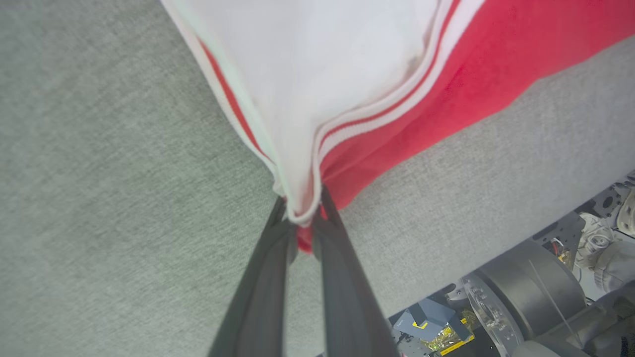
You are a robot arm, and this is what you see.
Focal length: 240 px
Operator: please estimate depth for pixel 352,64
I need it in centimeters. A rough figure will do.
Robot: 9 cm.
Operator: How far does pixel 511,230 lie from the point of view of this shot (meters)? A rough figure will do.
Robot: 0.15 m.
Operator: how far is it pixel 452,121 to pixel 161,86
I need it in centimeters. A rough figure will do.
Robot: 12 cm.
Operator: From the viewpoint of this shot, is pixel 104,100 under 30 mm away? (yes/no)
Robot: No.
